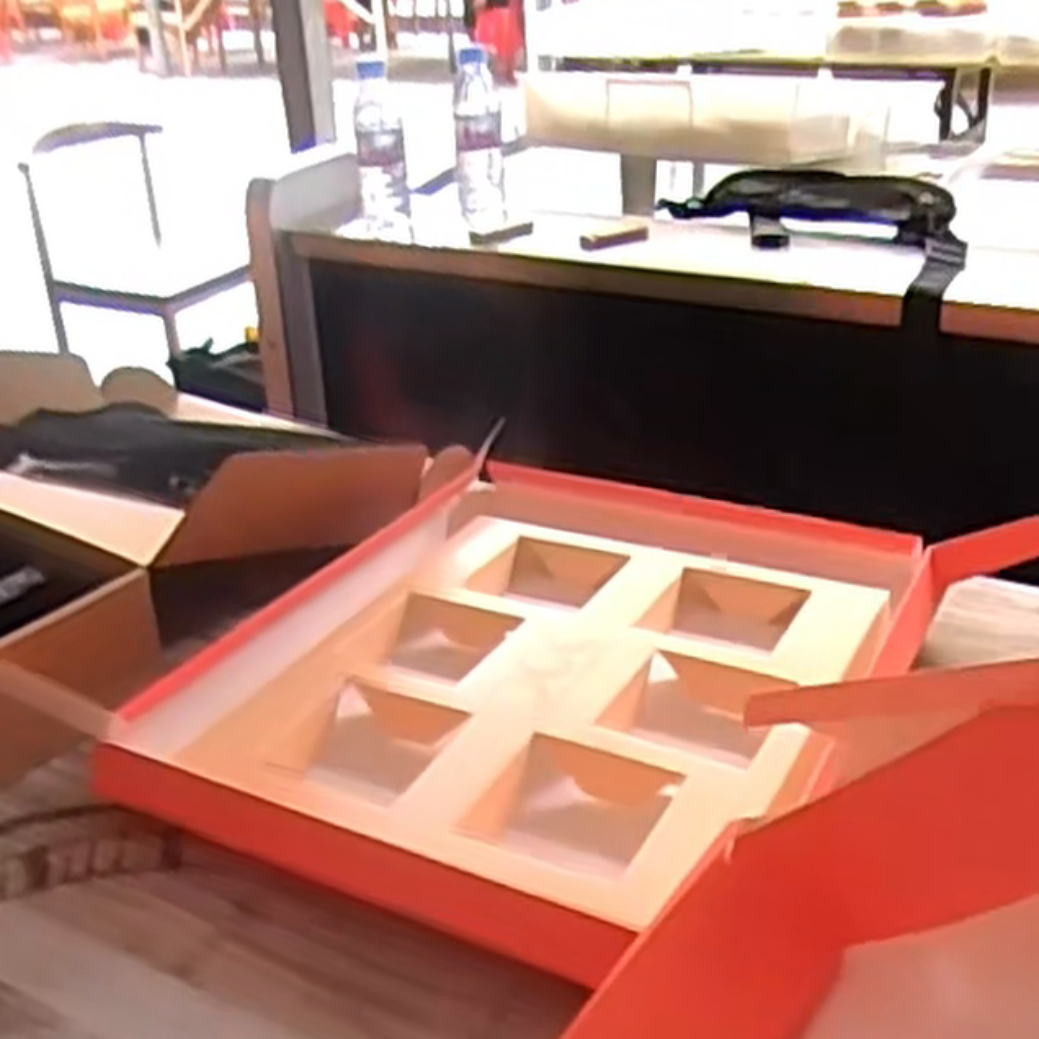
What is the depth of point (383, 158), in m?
1.41
